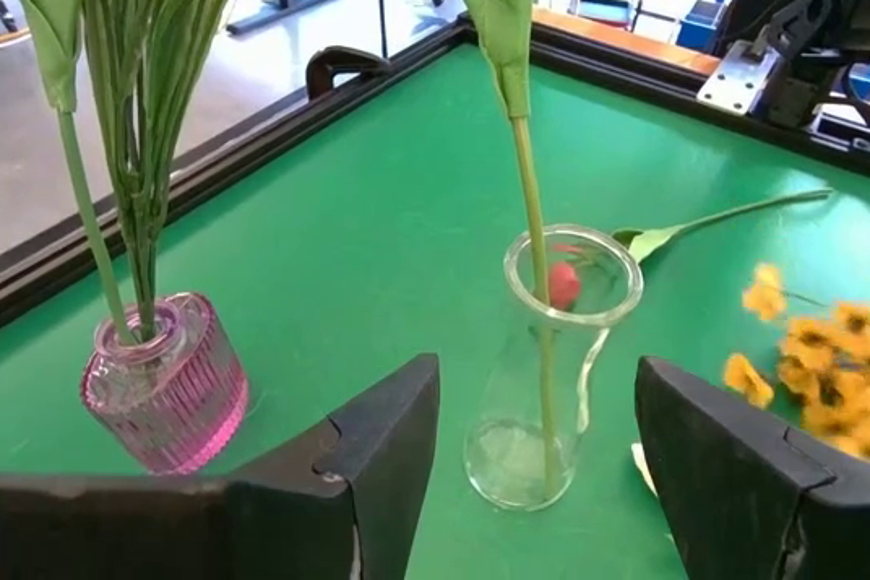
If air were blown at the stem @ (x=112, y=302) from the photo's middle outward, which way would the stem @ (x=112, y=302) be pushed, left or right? Left
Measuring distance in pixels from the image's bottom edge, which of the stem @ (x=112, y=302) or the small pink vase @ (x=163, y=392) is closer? The small pink vase
